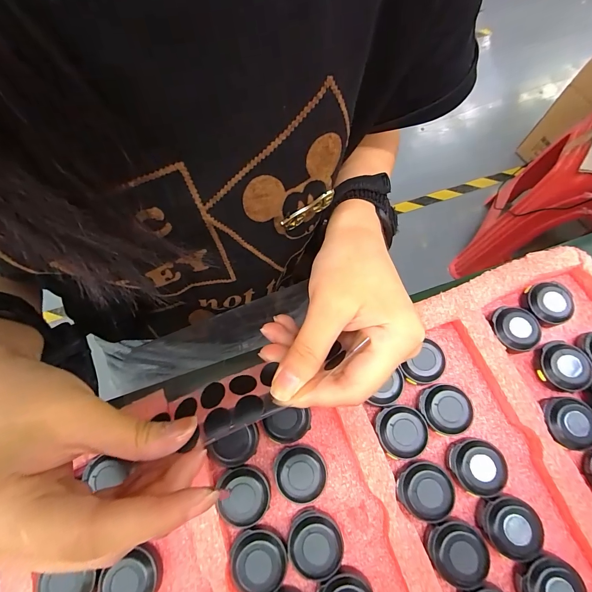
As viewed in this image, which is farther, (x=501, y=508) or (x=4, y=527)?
(x=501, y=508)

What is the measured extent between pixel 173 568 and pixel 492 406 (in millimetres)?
207

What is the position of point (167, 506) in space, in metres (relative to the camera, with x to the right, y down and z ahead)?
(-0.044, 0.073, 0.111)

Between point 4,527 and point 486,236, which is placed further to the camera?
point 486,236

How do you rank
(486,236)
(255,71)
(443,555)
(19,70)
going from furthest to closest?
(486,236) > (443,555) > (255,71) > (19,70)

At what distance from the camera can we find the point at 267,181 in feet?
0.52

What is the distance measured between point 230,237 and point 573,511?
240 mm

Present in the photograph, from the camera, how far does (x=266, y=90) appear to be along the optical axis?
0.13m

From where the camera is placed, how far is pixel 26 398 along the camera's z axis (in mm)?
129

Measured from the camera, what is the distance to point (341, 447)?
193 mm

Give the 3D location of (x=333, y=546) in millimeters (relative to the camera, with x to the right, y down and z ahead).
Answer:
(19, 131, 168)

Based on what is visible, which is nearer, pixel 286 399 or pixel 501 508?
pixel 286 399

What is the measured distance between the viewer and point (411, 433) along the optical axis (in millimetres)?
185

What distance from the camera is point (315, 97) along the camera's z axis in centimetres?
13.9

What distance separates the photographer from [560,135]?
1.09 metres

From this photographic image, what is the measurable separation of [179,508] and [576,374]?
0.23 meters

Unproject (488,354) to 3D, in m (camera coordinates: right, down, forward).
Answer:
(0.121, 0.037, 0.202)

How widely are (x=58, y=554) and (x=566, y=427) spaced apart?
246mm

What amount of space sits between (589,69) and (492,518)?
1465 millimetres

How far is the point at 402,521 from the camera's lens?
17.3 cm

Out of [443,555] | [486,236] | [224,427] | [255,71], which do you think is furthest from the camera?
[486,236]

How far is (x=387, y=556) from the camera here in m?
0.18

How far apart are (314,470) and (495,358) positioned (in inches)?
5.14
